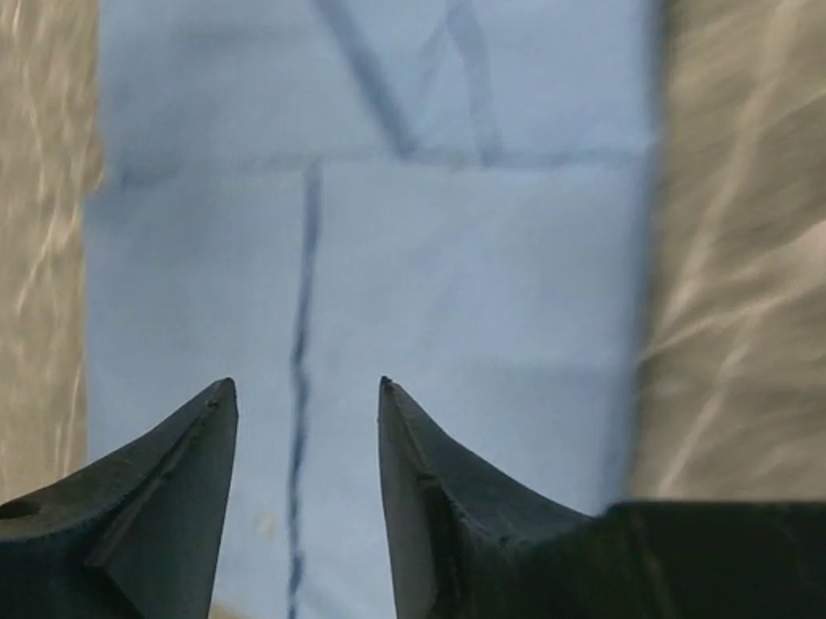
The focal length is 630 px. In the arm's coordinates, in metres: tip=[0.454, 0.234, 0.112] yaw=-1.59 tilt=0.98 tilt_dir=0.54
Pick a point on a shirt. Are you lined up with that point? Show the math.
Shirt: at (473, 291)
Spot straight below the gripper: (484, 350)
Gap right in the image ≈ -0.004 m
Gap up in the image ≈ 0.021 m
Image right, in the arm's axes = (cos(yaw), sin(yaw)) = (cos(-1.59), sin(-1.59)) = (-0.019, -1.000)
Image up, in the arm's axes = (-sin(yaw), cos(yaw)) = (1.000, -0.019)
Move = gap right · image right + gap up · image up = -0.004 · (-0.019, -1.000) + 0.021 · (1.000, -0.019) = (0.021, 0.004) m
Goal = tip + move = (0.454, 0.234) + (0.021, 0.004) = (0.475, 0.238) m
Length of the move = √(0.021² + 0.004²) = 0.021 m
Lined up (within 0.02 m)? 0.021 ≥ 0.02, so no
